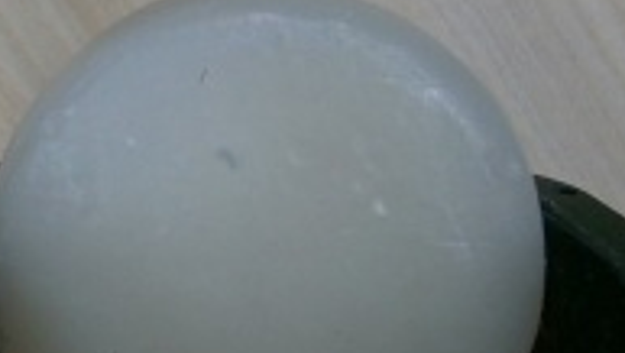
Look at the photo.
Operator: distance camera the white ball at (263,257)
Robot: About 0.07 m
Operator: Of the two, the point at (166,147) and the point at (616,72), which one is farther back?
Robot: The point at (616,72)
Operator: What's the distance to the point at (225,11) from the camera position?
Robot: About 0.07 m
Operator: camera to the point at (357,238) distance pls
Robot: About 0.07 m
